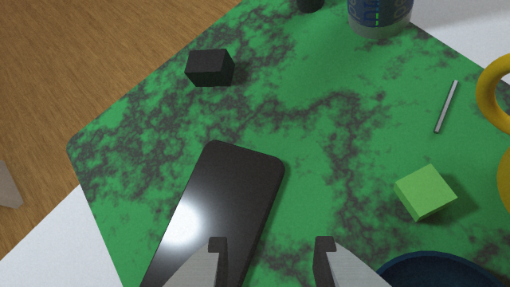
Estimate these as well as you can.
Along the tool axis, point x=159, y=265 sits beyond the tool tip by 9.4 centimeters.
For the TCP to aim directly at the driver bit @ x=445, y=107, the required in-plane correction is 13.7 centimeters right and 1.1 centimeters up.
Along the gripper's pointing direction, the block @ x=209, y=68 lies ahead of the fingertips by 20.4 centimeters.
